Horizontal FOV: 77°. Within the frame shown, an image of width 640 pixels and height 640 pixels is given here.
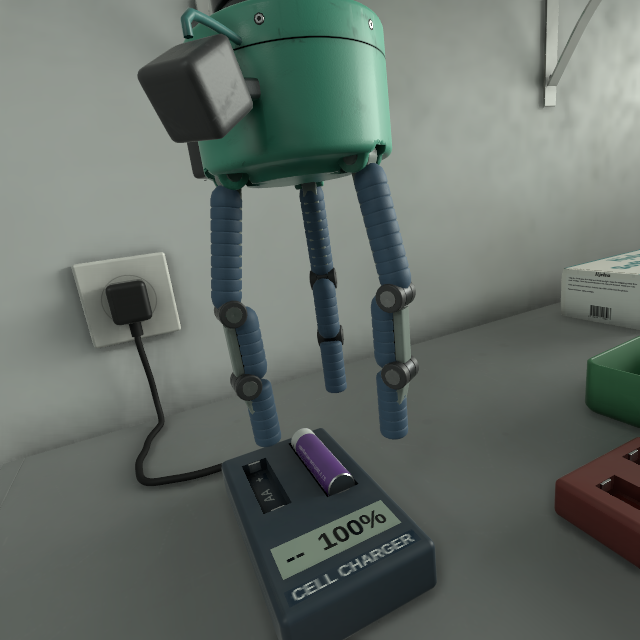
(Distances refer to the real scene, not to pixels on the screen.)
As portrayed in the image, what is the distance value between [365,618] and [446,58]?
0.585 m

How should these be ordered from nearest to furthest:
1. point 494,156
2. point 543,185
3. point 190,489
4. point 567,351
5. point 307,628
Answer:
1. point 307,628
2. point 190,489
3. point 567,351
4. point 494,156
5. point 543,185

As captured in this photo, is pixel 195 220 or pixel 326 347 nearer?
pixel 326 347

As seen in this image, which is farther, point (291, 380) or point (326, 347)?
point (291, 380)

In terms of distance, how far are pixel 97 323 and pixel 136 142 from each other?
0.589 ft

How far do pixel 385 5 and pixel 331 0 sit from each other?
15.31 inches

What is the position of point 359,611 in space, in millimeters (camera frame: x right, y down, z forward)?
(18, 133, 181)

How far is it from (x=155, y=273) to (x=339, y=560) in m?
0.321

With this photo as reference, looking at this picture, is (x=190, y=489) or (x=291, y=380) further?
(x=291, y=380)

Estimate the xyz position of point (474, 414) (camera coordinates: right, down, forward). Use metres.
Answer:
(0.139, 0.085, 0.359)

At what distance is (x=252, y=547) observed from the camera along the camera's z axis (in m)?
0.207

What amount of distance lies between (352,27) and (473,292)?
0.492 m

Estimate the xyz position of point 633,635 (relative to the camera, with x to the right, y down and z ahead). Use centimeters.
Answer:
(13.5, 13.6, 17.2)

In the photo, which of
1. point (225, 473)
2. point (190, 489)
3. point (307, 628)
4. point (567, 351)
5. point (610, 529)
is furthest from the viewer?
point (567, 351)

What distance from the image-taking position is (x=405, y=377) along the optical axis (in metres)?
0.204

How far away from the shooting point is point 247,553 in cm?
23.9

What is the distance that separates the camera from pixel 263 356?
0.221 m

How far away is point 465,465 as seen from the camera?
293 millimetres

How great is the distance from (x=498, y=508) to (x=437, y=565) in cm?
6.0

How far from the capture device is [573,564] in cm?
20.7

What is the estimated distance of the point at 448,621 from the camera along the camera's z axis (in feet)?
0.613

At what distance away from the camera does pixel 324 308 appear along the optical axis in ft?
0.897

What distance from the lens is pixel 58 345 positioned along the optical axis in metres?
0.389
